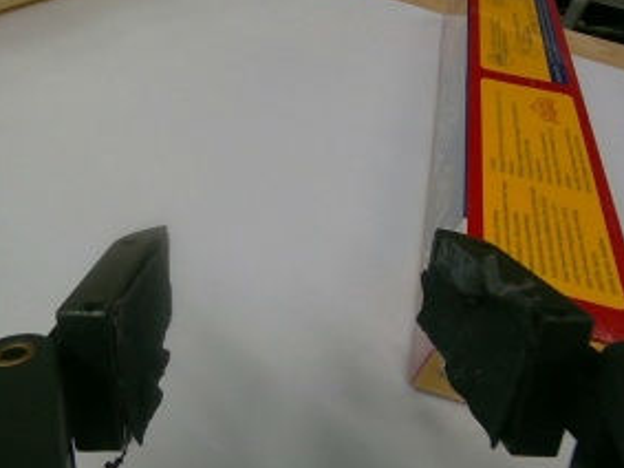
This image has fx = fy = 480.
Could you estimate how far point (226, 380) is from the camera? Roughly 7.0 in.
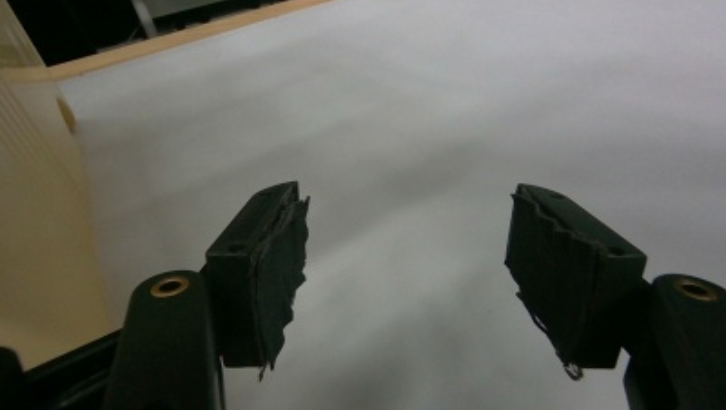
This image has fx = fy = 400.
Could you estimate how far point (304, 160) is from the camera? Roughly 10.4 in.
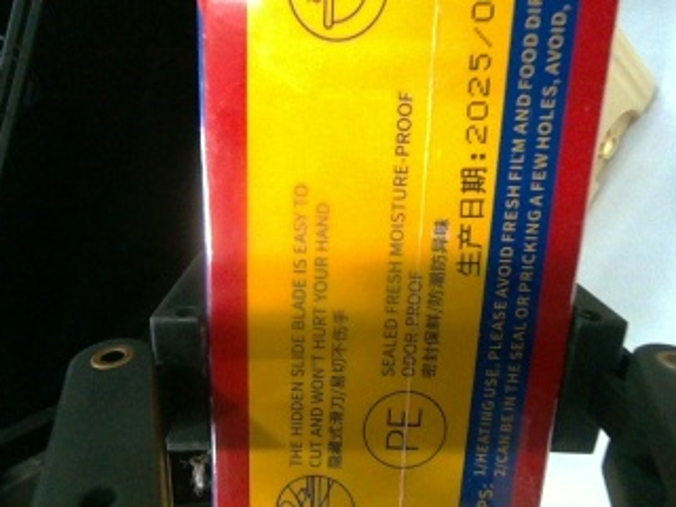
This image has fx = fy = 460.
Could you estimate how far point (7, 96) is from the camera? Roughly 29.4 in.
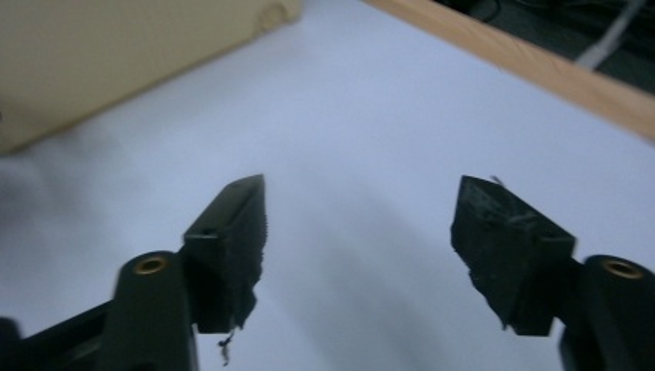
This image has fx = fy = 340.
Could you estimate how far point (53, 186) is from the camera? Roughly 10.4 in.
